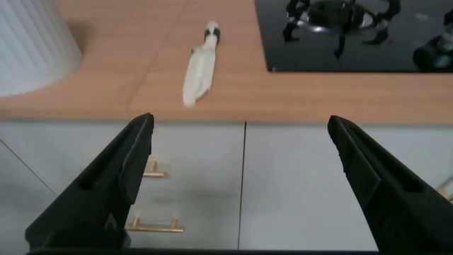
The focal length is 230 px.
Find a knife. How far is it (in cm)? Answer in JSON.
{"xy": [200, 64], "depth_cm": 34.0}
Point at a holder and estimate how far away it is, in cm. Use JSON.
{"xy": [32, 39], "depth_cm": 31.7}
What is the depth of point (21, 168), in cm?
39.8
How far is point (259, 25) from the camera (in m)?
0.477
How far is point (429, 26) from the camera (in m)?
0.472
